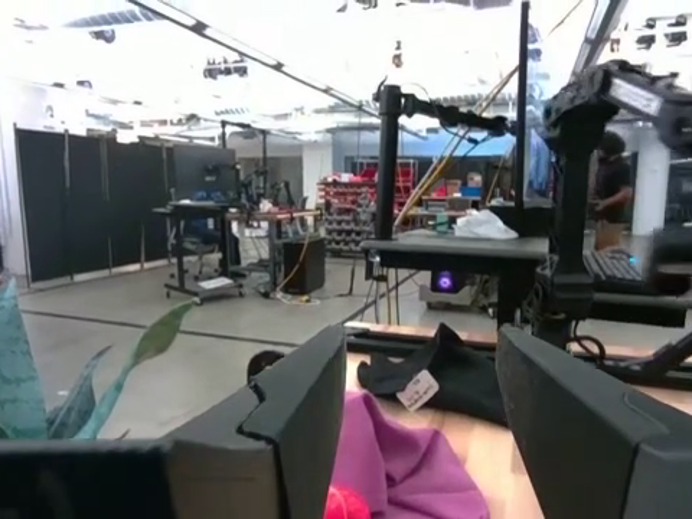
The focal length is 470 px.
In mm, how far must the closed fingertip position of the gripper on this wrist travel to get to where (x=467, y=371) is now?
584

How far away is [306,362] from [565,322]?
692 mm

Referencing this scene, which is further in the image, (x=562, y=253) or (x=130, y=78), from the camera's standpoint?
(x=130, y=78)

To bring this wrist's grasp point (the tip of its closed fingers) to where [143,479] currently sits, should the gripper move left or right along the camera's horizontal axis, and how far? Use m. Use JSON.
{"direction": "left", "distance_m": 0.034}

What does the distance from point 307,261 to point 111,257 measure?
7.458 feet

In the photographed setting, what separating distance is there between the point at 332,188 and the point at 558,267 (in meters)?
4.604

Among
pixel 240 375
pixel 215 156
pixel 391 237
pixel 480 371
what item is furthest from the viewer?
pixel 215 156

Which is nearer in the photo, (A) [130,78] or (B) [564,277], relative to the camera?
(B) [564,277]

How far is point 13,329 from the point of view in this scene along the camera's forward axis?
0.980 feet

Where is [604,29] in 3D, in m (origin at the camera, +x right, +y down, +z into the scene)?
(1.870, -1.663, 3.229)

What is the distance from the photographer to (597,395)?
0.221ft

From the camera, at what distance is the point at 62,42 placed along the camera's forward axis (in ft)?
16.533

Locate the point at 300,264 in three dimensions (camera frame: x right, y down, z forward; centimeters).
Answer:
(-43.6, 5.2, 464.6)

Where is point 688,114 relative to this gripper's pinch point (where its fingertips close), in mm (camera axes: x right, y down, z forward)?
(294, -152, 293)

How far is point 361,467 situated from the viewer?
41.5cm

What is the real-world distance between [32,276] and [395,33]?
169.85 inches

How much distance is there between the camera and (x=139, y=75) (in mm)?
5327

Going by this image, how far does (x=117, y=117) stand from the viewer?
5.491 m

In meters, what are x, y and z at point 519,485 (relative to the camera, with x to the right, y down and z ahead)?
(0.171, 0.222, 0.443)

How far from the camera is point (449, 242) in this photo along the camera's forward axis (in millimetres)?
1170

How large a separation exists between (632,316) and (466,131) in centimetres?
73.7

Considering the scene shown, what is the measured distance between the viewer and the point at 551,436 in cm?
7.7

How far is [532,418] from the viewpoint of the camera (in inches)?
3.29

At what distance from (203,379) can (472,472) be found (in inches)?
101.87

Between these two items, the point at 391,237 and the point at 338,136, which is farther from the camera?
the point at 338,136

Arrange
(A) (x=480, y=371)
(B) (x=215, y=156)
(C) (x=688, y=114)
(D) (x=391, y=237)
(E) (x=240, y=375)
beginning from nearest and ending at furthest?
(C) (x=688, y=114) → (A) (x=480, y=371) → (D) (x=391, y=237) → (E) (x=240, y=375) → (B) (x=215, y=156)

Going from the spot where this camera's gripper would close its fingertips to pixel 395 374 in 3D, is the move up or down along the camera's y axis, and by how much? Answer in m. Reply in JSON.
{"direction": "down", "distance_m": 0.142}
